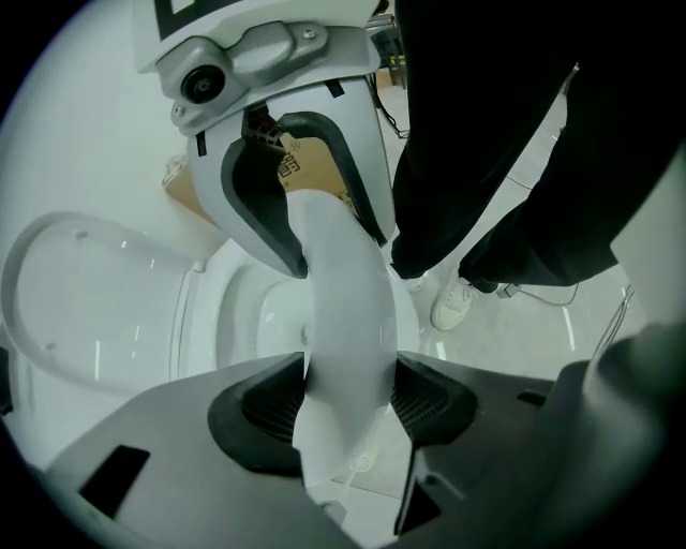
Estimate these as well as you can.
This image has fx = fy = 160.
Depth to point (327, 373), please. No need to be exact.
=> about 3 inches
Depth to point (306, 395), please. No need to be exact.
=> about 3 inches
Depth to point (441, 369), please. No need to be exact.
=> about 2 inches
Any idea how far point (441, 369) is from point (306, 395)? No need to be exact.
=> about 3 inches
